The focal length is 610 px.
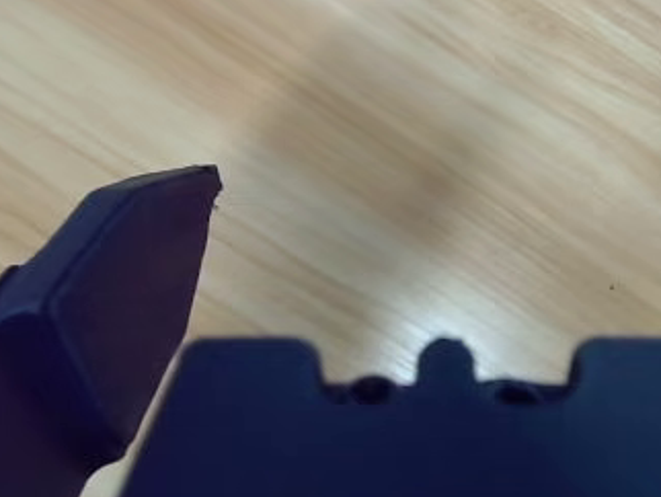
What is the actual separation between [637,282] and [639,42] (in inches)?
5.35

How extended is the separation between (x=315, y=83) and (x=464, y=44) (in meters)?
0.084

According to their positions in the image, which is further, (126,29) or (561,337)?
(126,29)

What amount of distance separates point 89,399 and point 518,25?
29.9cm

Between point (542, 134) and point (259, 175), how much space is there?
15.1 centimetres

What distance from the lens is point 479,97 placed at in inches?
12.44

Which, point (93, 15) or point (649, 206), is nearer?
point (649, 206)

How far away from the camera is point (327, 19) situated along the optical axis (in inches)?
12.73

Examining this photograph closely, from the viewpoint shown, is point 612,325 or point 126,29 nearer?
point 612,325

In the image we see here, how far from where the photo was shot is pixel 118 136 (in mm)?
325

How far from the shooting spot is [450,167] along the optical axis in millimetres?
315

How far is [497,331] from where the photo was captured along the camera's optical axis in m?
0.308

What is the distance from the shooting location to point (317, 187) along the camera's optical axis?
318mm

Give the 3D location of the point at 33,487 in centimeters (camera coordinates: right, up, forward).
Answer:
(-3.7, -3.0, 8.8)

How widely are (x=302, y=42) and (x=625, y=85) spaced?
7.02 inches

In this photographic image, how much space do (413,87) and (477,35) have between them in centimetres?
4.6

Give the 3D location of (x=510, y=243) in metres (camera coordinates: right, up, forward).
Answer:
(0.093, 0.002, 0.310)

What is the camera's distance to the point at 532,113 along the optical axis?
314mm

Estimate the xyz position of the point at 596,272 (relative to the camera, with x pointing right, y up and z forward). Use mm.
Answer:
(140, -13, 307)

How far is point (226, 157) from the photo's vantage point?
321 millimetres

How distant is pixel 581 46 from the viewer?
315mm
